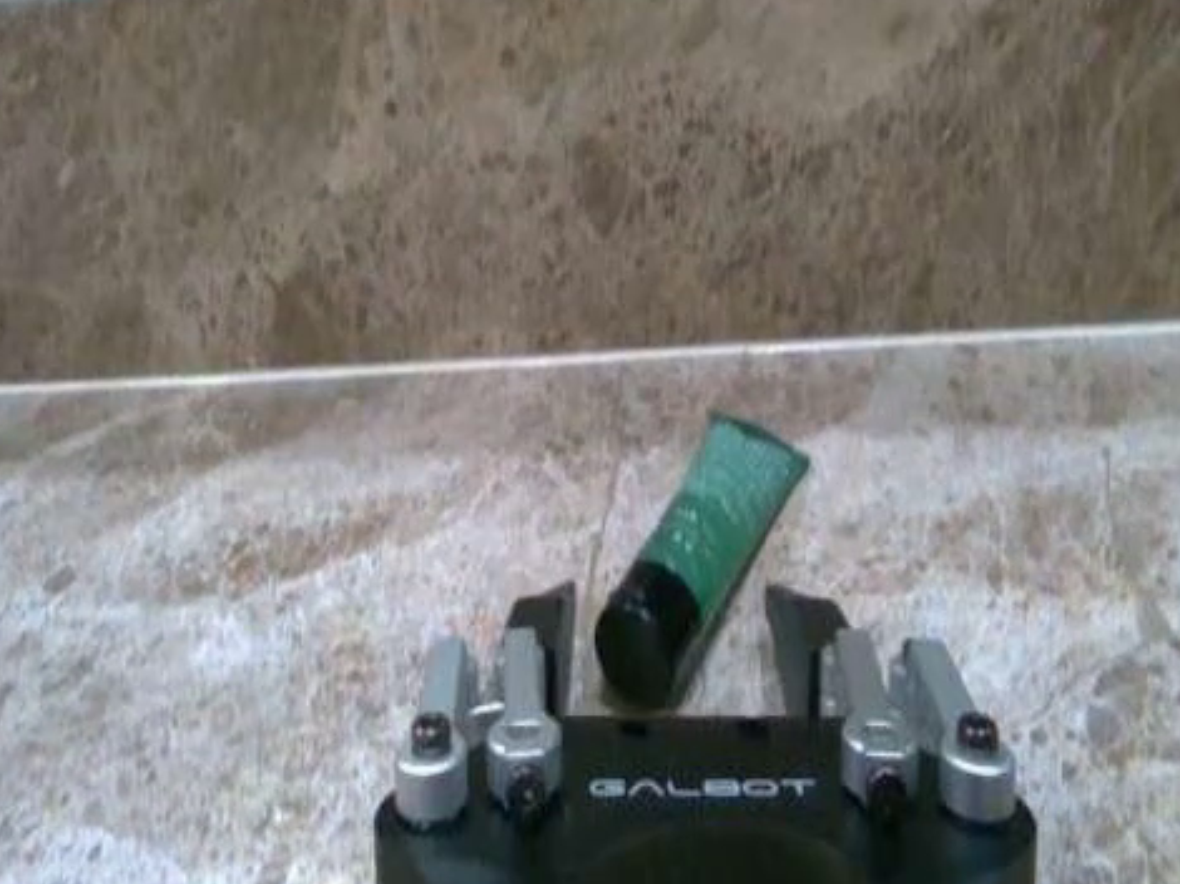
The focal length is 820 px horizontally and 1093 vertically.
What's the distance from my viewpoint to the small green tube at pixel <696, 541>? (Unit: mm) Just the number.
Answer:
227
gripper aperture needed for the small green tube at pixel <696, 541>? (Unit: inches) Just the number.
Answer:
1.2
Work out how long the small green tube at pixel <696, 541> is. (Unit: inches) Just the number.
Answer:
3.6
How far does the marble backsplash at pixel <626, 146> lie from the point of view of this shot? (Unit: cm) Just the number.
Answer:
30.0
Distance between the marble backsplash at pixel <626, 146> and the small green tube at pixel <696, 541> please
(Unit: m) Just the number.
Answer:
0.122
